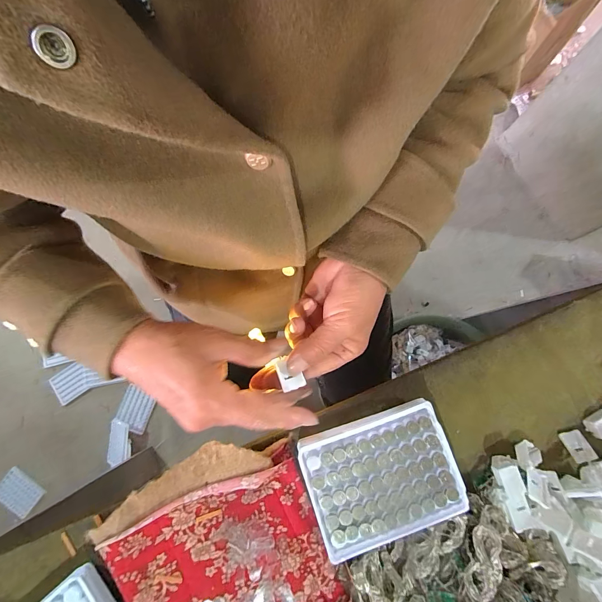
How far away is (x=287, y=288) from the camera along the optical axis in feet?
1.20

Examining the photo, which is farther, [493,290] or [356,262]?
[493,290]

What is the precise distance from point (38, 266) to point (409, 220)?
11.14 inches

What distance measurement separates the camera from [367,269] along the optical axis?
0.26 m

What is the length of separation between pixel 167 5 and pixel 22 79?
62mm

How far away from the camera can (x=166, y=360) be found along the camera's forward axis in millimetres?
224

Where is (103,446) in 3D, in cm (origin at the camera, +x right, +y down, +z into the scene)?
(-57.2, 42.1, 91.8)

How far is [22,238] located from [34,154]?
130 mm

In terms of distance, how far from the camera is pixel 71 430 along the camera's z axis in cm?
93.6

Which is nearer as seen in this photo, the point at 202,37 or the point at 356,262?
the point at 202,37

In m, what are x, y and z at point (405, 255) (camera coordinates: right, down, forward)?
(0.087, -0.037, 0.263)

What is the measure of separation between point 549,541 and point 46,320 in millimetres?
447

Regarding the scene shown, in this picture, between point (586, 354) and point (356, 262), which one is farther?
point (586, 354)

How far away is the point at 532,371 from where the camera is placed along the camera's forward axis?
1.059ft

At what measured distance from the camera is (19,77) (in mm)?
98

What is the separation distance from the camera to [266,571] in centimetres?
26.7

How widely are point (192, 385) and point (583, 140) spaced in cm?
118.0

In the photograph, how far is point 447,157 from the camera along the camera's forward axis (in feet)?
0.87

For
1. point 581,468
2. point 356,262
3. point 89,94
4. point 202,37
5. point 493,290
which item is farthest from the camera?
point 493,290

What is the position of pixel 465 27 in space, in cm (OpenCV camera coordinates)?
(9.0, -14.9, 17.3)

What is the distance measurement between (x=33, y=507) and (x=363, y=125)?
126.5 cm

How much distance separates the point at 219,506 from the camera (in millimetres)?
277

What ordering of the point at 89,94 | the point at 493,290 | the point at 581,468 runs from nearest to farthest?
the point at 89,94 → the point at 581,468 → the point at 493,290
